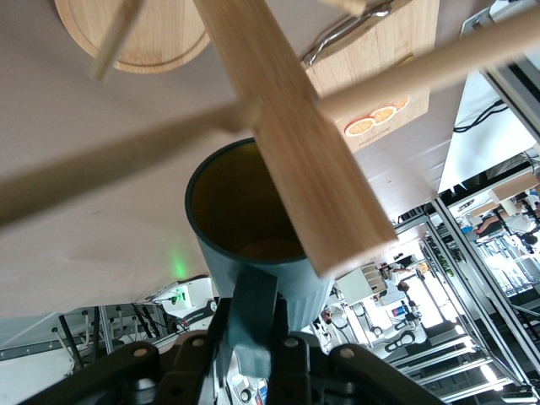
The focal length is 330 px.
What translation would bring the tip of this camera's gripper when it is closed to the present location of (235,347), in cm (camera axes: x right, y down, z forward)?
(-0.5, -0.5, -3.2)

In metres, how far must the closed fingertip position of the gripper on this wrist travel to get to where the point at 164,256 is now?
0.763

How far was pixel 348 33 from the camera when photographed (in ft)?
1.350

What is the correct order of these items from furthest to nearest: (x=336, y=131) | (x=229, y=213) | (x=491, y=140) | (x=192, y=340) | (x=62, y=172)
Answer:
(x=491, y=140), (x=229, y=213), (x=192, y=340), (x=336, y=131), (x=62, y=172)

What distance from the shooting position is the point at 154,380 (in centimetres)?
10.7

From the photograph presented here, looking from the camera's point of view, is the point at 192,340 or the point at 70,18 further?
the point at 70,18

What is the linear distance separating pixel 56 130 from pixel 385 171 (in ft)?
2.680

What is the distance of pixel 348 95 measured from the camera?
0.289 feet

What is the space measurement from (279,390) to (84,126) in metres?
0.400

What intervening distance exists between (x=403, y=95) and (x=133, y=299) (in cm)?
122.7

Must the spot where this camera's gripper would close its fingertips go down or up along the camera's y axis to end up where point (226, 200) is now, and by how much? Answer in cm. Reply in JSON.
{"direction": "up", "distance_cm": 6.6}

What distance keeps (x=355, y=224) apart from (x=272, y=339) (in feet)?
0.214

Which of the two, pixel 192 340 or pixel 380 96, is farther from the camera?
pixel 192 340

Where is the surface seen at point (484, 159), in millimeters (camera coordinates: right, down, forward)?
(854, -190, 1307)

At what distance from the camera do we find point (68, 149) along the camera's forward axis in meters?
0.408

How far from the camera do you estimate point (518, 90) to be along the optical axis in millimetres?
454

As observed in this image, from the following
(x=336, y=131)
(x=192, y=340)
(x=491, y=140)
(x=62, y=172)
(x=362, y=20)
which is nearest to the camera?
(x=62, y=172)

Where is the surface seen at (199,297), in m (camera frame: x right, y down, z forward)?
(-0.267, 0.333, 1.191)

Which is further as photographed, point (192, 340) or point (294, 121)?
point (192, 340)

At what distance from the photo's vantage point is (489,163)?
1.405m

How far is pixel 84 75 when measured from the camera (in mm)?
328

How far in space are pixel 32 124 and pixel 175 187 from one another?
0.257 meters

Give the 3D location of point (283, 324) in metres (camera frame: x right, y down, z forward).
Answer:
(0.004, 0.048, 0.134)

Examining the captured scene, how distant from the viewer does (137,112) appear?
1.308 feet

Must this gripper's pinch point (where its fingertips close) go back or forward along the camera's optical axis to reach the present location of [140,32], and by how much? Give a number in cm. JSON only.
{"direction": "forward", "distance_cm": 13.7}

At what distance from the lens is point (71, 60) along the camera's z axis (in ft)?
1.013

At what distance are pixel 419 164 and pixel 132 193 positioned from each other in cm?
84.6
